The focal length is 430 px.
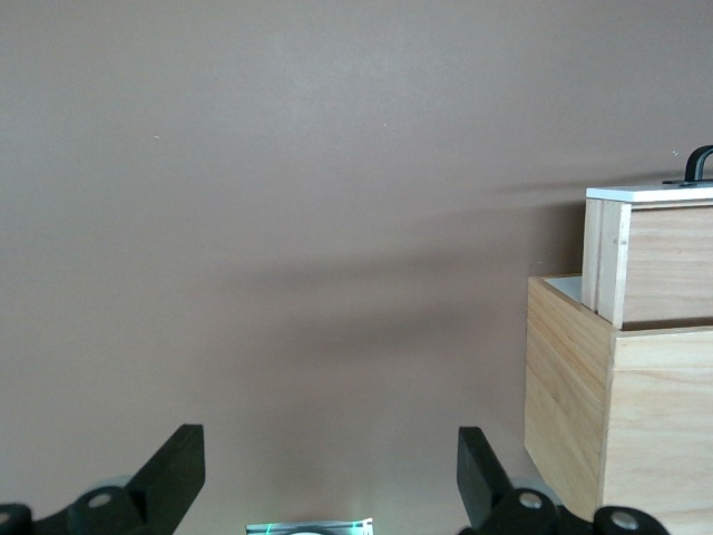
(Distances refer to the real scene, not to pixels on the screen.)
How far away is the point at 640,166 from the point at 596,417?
317 millimetres

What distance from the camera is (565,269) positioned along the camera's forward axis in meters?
0.557

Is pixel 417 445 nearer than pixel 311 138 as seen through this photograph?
No

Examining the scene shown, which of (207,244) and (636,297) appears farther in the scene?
(207,244)

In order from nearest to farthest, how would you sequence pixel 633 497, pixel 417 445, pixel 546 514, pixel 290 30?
1. pixel 546 514
2. pixel 633 497
3. pixel 290 30
4. pixel 417 445

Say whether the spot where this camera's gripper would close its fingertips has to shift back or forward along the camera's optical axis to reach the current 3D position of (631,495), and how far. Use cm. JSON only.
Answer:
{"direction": "forward", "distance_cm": 23.6}

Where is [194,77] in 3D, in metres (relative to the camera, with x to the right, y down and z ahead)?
(-0.191, -0.225, 0.496)

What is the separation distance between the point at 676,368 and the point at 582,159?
0.884 feet

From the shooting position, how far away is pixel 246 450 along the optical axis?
0.620 metres

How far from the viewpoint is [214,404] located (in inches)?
23.65

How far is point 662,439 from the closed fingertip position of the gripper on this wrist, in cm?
36.8

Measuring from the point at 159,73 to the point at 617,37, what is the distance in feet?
1.725

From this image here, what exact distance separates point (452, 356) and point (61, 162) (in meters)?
0.550

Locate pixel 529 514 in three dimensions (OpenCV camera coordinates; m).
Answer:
(0.039, 0.056, 0.099)

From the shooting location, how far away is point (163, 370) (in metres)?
0.588

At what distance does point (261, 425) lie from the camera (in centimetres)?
60.9

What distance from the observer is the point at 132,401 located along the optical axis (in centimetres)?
59.9

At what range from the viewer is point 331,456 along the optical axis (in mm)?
623

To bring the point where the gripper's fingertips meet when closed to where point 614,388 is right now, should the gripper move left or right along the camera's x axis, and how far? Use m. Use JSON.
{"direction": "right", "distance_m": 0.231}

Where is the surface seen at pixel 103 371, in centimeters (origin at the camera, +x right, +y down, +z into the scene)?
(-35.2, 13.6, 58.7)

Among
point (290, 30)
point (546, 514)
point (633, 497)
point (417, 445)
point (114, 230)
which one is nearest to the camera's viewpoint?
point (546, 514)

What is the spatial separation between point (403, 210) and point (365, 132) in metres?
0.104

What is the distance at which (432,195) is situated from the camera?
53.2 centimetres

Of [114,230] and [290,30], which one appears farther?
[114,230]

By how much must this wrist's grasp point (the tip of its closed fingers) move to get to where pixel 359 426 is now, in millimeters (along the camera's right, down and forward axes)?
(9, 156, 446)

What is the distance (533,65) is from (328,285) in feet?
1.174

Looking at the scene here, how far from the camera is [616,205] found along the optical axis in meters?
0.375
